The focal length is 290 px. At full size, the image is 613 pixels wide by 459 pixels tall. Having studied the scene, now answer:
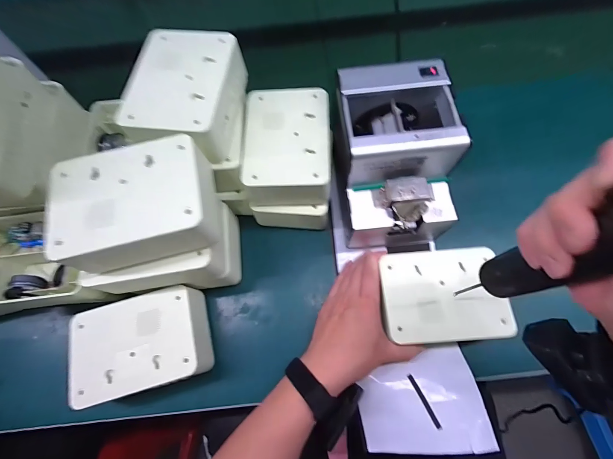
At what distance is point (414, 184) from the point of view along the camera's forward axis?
329 millimetres

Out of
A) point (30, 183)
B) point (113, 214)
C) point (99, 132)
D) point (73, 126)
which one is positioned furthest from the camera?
point (99, 132)

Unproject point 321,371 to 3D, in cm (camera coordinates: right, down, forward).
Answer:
(1.5, 14.5, 29.6)

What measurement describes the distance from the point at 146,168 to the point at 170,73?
0.119 m

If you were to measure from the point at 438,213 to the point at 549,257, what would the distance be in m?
0.176

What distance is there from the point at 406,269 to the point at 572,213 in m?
0.204

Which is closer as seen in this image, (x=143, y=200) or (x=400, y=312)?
(x=143, y=200)

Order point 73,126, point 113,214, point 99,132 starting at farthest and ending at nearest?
point 99,132
point 73,126
point 113,214

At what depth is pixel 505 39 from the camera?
665 mm

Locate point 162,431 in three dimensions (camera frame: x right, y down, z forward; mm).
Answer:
(-357, 503, 724)

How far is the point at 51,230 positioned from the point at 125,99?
0.507 ft

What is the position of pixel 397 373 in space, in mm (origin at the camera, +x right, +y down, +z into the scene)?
(109, 172, 346)

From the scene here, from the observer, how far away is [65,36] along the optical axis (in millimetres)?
556

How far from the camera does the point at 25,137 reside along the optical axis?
29.6 centimetres

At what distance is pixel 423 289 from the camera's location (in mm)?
342

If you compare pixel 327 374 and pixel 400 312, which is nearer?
pixel 327 374

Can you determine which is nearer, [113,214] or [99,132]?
[113,214]

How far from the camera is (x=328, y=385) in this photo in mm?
291

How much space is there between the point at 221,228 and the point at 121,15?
65.1 centimetres

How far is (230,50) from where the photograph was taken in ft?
1.078

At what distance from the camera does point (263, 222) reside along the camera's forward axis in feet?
1.363

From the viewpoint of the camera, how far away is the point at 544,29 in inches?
25.59

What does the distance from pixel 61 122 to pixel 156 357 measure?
29.6cm
